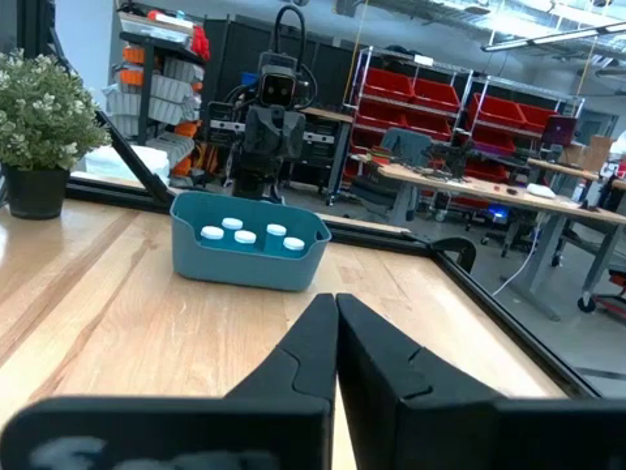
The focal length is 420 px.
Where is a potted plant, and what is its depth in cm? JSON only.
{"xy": [21, 125], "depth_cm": 50.9}
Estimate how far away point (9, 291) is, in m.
0.42
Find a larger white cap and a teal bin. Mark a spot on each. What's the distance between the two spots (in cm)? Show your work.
Larger white cap: at (232, 223), depth ≈ 55.8 cm
Teal bin: at (204, 263), depth ≈ 50.8 cm
Difference across the image ≈ 5.6 cm
Depth difference = 55.8 - 50.8 = 5.0 cm
Distance = √(difference across the image² + depth difference²) = √(5.6² + 5.0²) = 7.5 cm
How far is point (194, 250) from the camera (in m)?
0.50
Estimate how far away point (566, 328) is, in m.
2.77
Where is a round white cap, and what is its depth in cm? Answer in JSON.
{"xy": [294, 243], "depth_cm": 53.8}
